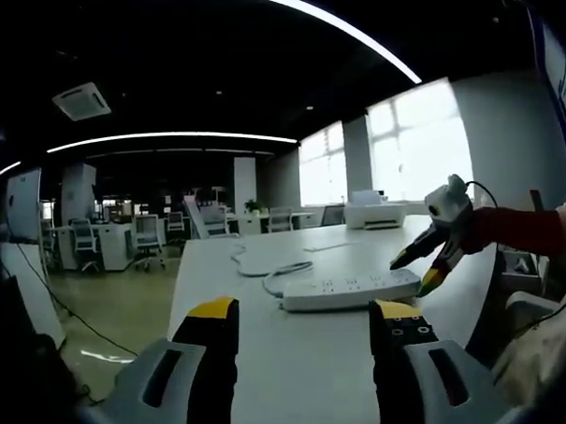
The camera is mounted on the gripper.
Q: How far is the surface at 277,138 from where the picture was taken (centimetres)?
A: 451.8 centimetres
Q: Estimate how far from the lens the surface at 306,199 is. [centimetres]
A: 500.2 centimetres
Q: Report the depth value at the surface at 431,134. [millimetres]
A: 2025 millimetres
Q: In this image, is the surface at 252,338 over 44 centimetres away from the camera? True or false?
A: False
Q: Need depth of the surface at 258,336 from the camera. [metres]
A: 0.215 metres
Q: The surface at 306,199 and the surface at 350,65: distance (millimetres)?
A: 3397 millimetres
